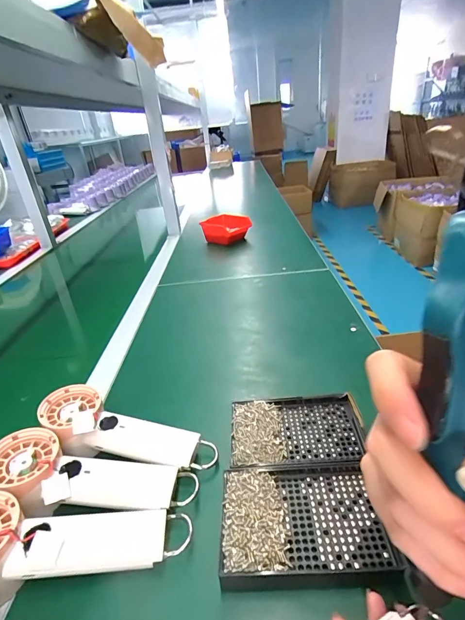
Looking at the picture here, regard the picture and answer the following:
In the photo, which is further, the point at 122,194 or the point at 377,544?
the point at 122,194

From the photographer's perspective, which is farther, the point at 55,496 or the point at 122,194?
the point at 122,194

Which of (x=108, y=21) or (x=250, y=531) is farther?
(x=108, y=21)

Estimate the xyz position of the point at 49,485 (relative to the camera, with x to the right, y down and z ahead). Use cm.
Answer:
(-16.2, 15.5, 30.8)

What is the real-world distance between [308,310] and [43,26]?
1.929ft

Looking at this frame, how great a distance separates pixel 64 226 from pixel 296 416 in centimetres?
139.3

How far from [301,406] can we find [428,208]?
2.576 metres

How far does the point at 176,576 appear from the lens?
0.917ft

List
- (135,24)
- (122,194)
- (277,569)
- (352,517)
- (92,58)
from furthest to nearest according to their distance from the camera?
(122,194) > (92,58) > (135,24) > (352,517) > (277,569)

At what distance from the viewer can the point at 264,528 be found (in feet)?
0.915

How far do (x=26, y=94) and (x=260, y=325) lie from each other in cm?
115.2

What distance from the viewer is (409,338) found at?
1025mm

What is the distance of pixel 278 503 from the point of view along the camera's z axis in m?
0.300

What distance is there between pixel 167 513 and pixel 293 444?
0.137 m

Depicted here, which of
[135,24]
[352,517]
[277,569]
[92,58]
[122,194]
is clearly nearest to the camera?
[277,569]

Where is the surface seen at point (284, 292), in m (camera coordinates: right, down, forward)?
(0.108, -0.036, 0.701)

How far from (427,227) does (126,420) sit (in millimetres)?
2450

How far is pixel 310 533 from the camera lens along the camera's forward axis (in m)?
0.280

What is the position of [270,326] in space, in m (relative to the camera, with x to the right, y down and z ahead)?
(0.066, 0.028, 0.587)

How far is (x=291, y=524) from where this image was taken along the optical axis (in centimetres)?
28.7

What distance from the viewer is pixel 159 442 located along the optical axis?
0.362 meters

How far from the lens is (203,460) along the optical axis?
0.375 m

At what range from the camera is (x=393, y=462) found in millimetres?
150
